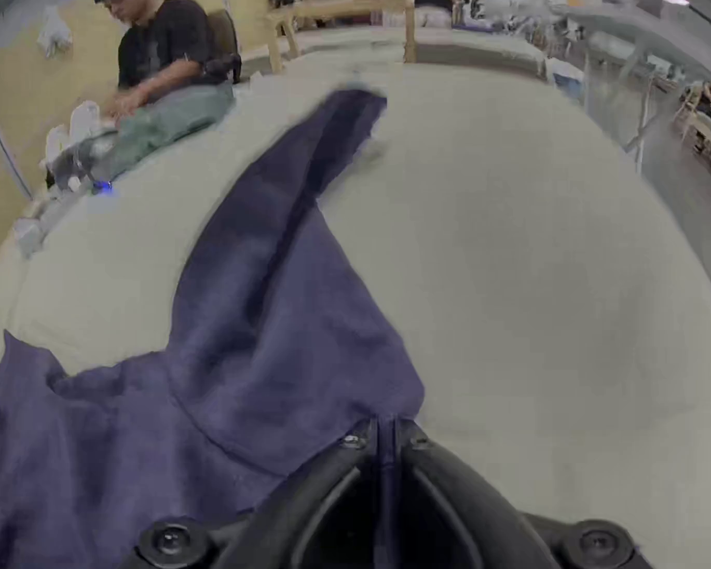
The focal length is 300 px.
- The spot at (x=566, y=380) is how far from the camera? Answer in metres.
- Roughly 0.136 metres from the viewpoint.
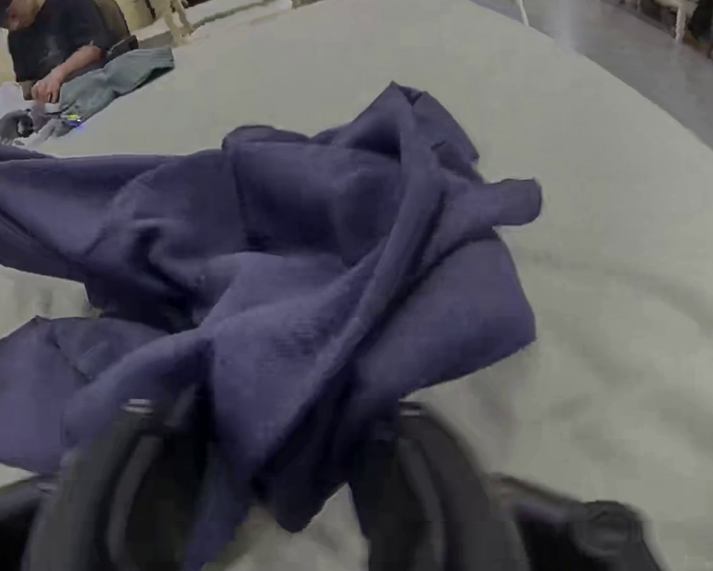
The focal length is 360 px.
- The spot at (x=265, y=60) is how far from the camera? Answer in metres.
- Roughly 0.509 metres from the viewpoint.
